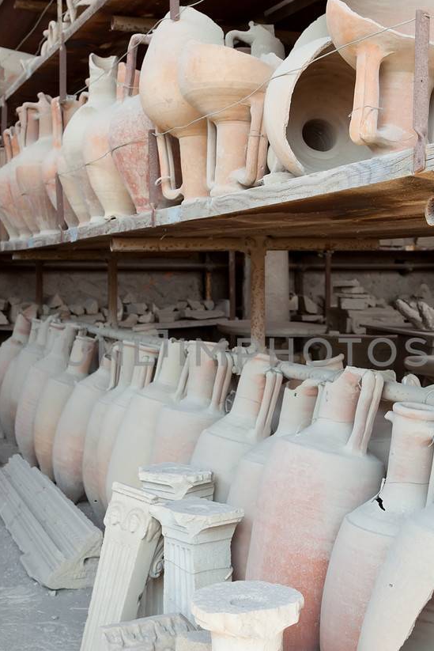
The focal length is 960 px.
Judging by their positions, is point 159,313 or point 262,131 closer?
point 262,131

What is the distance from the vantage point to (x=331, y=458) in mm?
2575

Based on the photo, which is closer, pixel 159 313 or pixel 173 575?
pixel 173 575

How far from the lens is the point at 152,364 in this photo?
4.27 m

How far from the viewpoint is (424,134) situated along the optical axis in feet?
5.91

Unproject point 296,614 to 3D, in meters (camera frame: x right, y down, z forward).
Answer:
(0.17, 0.60, 1.98)

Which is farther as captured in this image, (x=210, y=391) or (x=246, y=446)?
(x=210, y=391)

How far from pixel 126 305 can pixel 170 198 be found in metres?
6.01

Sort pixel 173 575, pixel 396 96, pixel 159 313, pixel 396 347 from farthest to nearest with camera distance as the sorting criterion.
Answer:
pixel 159 313 → pixel 396 347 → pixel 173 575 → pixel 396 96

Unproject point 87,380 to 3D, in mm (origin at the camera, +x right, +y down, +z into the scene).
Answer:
(-678, 287, 5022)

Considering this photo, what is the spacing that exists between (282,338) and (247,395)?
4.28 metres

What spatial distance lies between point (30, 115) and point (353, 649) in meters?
4.41

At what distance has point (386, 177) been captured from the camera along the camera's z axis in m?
1.92

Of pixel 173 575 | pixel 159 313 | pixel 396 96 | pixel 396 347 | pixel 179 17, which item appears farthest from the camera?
pixel 159 313

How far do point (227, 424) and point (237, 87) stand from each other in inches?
43.6

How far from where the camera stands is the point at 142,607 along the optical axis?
2981 millimetres

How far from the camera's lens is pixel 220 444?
3182 mm

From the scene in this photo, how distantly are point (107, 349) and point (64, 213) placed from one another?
0.75 m

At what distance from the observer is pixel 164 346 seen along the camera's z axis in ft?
13.5

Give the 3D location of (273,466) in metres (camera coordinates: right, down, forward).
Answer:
(0.16, 0.40, 2.70)

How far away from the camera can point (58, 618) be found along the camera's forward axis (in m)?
3.54

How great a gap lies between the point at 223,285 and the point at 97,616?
7149mm

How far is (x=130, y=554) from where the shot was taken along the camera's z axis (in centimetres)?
293
